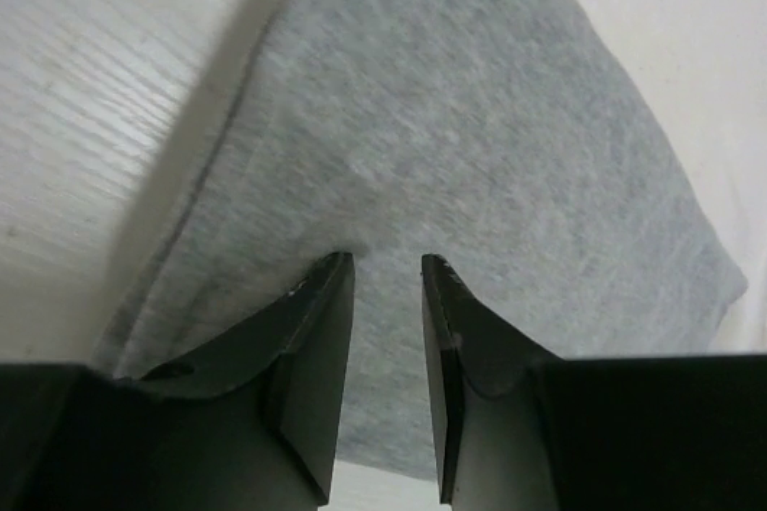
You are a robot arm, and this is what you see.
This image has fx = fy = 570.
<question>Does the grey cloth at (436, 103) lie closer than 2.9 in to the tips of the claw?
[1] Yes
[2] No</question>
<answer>[1]</answer>
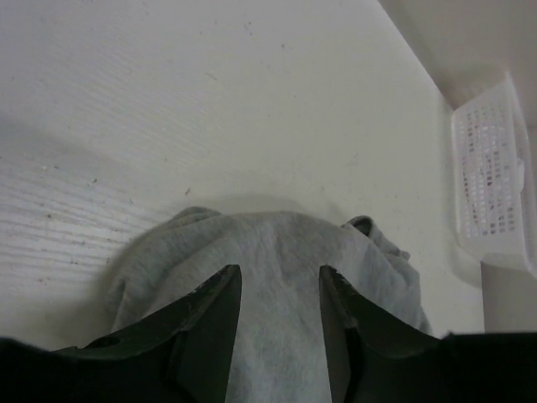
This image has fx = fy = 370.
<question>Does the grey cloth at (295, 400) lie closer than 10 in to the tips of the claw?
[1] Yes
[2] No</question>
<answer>[1]</answer>
